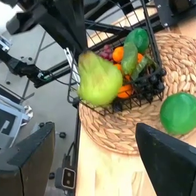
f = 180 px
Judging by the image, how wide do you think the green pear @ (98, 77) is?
6.7 cm

